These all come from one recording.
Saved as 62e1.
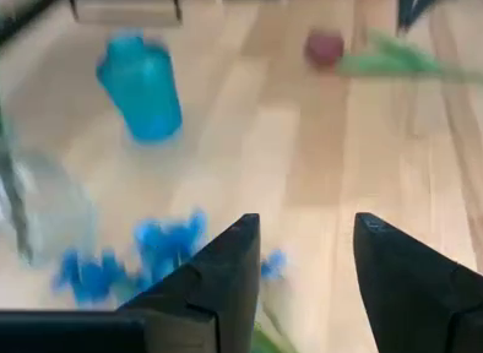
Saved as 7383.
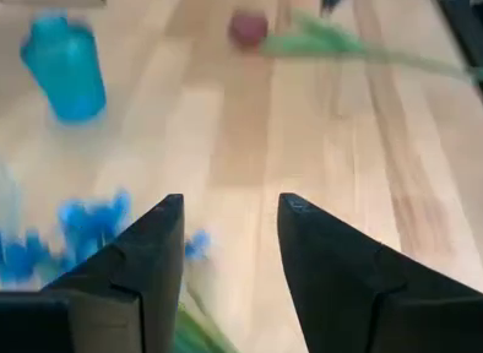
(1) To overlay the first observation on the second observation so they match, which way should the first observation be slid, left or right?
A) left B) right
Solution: A
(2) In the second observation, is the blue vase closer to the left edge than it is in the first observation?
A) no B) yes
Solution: B
